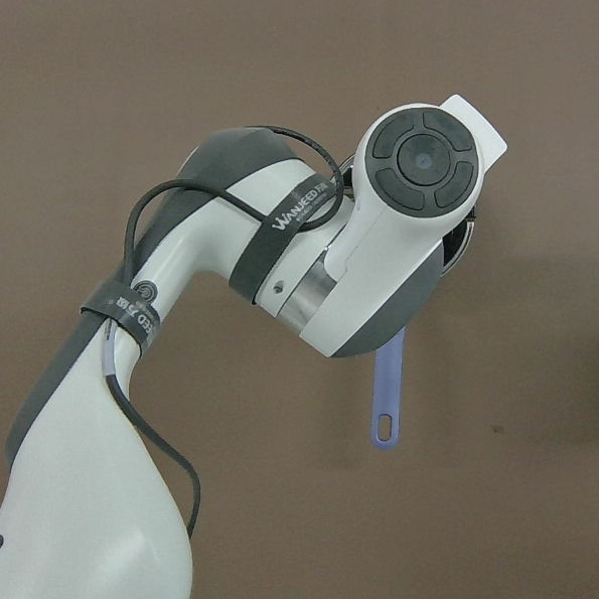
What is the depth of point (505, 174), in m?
0.893
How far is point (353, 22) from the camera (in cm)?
92.2
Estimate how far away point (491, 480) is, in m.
0.846
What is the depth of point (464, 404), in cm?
85.2
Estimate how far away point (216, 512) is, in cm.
82.9
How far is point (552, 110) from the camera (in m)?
0.902
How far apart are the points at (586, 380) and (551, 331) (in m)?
0.073
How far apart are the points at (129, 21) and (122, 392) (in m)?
0.673
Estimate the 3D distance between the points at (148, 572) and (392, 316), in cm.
20.0
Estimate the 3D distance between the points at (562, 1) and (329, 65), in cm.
32.6
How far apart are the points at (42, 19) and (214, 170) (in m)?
0.640
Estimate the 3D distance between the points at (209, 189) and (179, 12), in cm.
57.8
